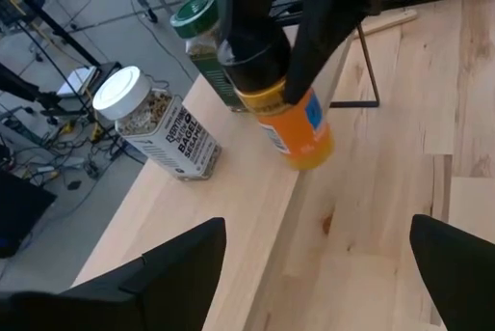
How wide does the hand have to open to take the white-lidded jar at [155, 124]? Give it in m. 0.054
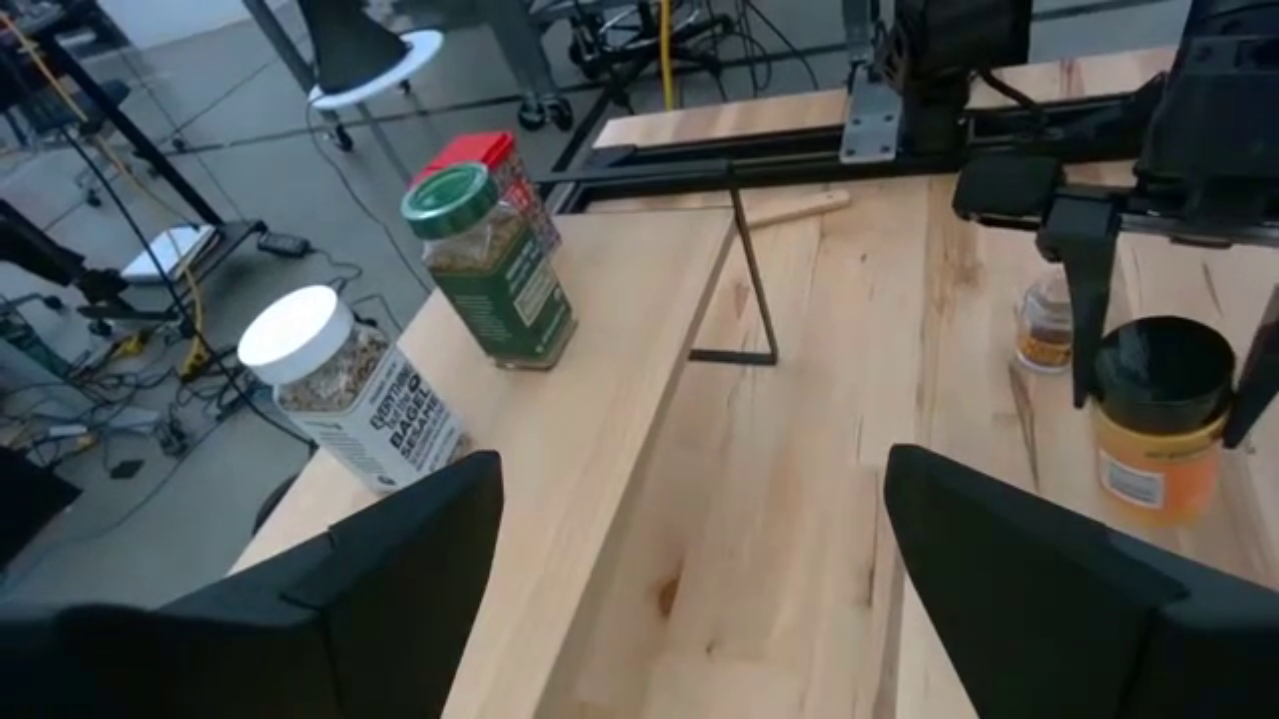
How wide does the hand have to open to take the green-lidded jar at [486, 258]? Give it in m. 0.052
